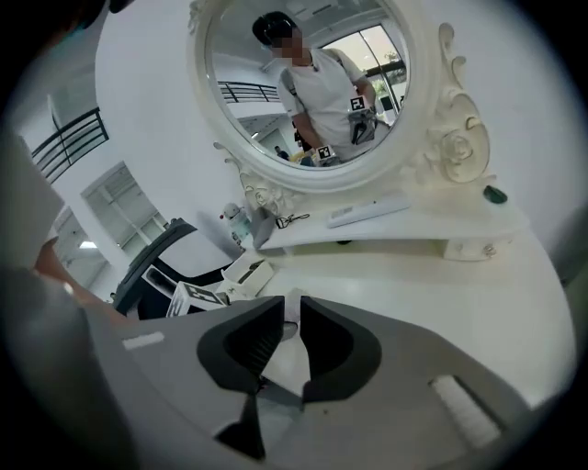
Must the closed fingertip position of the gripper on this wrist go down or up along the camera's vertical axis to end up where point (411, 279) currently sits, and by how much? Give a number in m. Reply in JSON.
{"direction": "down", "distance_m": 0.042}

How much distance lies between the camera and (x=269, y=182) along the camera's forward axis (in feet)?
1.292

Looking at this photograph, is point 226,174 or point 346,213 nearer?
point 346,213

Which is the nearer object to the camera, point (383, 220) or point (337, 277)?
point (383, 220)

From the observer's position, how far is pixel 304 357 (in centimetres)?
20.3

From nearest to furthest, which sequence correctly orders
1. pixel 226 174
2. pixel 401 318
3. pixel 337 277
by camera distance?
pixel 401 318 < pixel 337 277 < pixel 226 174

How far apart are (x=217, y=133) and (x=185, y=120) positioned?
203 mm

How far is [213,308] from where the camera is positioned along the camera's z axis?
0.480ft

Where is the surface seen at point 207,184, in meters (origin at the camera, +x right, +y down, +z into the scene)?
(-0.397, -0.208, 0.558)

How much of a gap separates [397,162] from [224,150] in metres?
0.458

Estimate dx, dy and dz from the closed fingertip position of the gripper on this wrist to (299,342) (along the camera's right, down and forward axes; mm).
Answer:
(18, 168, 123)

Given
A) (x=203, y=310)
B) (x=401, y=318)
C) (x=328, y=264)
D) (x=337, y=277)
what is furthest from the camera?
(x=328, y=264)

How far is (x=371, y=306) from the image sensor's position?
0.221m

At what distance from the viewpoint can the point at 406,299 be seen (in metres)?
0.194

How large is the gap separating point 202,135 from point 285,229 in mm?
430

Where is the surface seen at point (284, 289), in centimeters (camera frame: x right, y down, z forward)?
(-2.6, 15.8, 35.3)

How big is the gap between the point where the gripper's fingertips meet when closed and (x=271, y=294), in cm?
28.6

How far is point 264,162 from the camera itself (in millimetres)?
348

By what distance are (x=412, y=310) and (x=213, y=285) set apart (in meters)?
0.775

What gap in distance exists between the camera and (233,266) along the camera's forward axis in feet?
1.513

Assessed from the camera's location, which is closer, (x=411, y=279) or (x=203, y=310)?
(x=203, y=310)

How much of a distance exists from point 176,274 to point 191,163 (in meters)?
0.502

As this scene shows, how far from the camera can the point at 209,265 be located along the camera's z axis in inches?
25.42

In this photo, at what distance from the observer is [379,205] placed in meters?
0.256

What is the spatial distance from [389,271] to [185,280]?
2.519 ft

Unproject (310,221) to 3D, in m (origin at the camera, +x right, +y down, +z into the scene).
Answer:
(0.045, -0.024, 0.374)

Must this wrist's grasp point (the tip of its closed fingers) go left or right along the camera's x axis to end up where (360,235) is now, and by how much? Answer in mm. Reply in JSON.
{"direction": "right", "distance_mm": 136}
